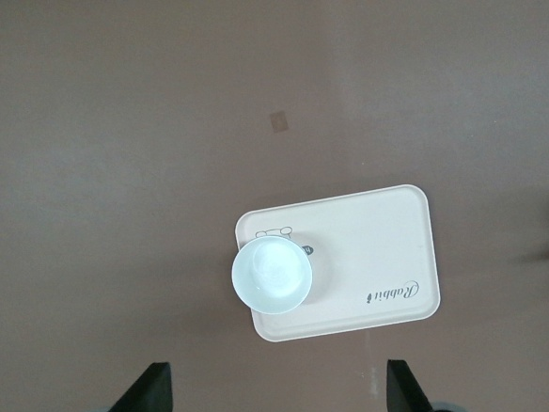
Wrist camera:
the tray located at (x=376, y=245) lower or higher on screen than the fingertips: higher
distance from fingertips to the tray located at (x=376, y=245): 438 mm
